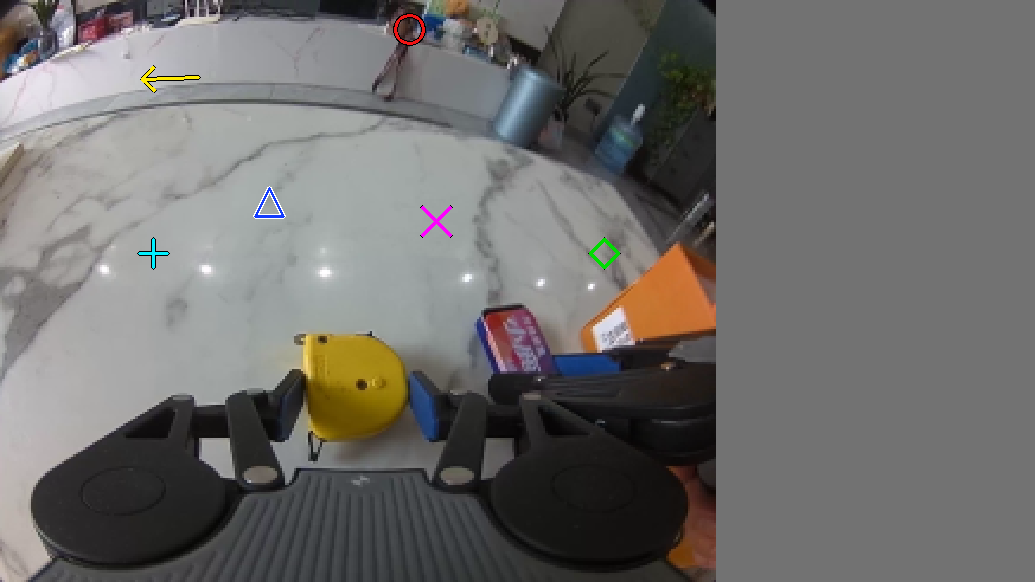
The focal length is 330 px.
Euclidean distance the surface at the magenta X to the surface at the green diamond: 24 cm
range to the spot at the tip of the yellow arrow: 104 cm
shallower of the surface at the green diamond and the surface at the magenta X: The surface at the magenta X
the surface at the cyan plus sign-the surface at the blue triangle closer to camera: The surface at the cyan plus sign
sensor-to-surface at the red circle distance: 111 cm
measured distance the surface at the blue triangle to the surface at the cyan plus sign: 9 cm
